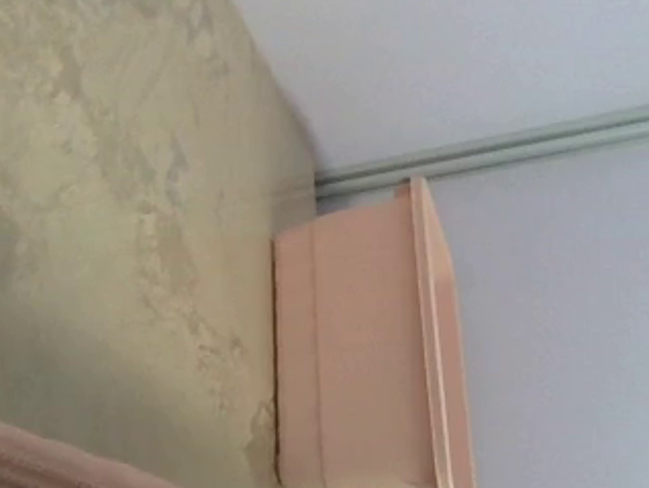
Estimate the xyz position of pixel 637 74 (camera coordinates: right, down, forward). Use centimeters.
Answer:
(32.1, -17.2, 90.8)

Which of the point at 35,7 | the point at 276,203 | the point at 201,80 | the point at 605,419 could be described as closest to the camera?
the point at 35,7

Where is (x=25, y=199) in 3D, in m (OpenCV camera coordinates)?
(-0.143, -0.022, 0.371)

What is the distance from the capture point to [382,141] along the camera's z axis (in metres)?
0.99

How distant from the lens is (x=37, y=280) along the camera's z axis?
0.37m

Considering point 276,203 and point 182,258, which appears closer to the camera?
point 182,258

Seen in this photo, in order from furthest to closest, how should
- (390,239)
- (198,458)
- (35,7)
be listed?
1. (390,239)
2. (198,458)
3. (35,7)

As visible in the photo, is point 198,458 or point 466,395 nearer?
point 198,458

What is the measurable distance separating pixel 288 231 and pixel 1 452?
0.66 metres

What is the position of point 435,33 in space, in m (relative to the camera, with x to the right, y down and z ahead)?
(0.104, -0.202, 0.829)

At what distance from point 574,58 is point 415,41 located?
167 millimetres

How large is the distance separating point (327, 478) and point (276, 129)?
0.37 m

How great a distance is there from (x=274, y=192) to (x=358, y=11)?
0.19 metres

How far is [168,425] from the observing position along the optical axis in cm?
47.7

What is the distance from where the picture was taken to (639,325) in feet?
2.91

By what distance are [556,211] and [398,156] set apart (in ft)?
0.64

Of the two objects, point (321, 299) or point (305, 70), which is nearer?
point (321, 299)

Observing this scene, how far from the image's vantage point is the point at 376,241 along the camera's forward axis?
0.71m

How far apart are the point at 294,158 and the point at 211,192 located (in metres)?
0.29

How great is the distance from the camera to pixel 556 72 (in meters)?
0.90

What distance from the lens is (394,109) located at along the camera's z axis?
0.94 meters

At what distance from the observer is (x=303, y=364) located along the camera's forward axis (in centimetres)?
69.1

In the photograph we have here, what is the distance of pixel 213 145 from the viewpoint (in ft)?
2.11
